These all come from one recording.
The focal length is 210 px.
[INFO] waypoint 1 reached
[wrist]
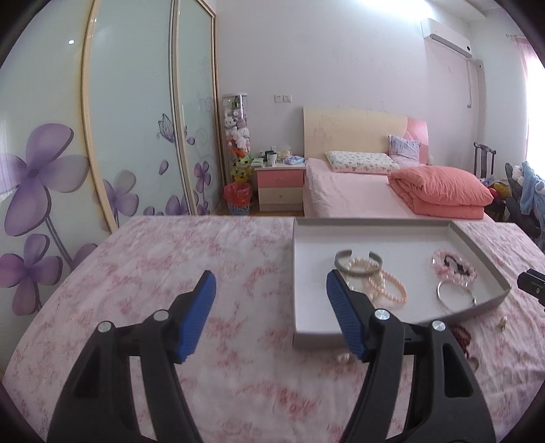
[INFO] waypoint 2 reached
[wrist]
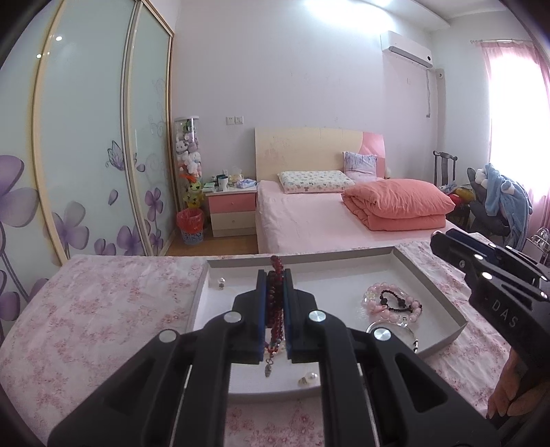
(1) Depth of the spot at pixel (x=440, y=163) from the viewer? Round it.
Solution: 195 cm.
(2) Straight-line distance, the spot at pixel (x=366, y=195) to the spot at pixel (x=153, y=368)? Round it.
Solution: It comes to 133 cm.
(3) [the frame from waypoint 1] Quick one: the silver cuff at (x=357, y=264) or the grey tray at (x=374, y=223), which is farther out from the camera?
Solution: I think the grey tray.
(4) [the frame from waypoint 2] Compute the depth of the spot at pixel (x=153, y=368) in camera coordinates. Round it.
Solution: Depth: 5 cm.
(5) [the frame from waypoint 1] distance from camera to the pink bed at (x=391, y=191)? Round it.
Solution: Roughly 132 cm from the viewpoint.
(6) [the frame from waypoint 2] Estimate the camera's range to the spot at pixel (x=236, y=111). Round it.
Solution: Depth: 189 cm.
